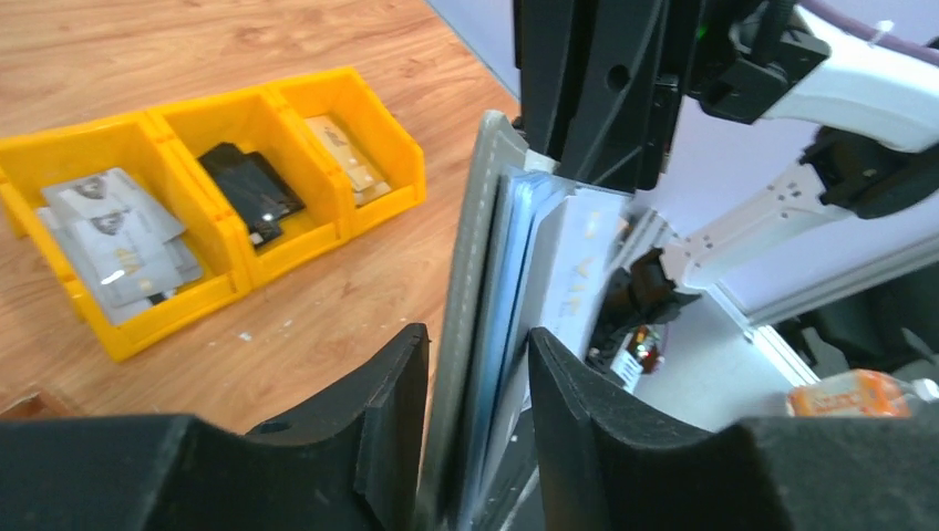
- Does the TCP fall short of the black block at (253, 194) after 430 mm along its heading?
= no
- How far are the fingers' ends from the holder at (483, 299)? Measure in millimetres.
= 27
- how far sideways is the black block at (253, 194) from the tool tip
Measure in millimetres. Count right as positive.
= -241
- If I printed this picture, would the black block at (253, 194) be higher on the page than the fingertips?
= yes
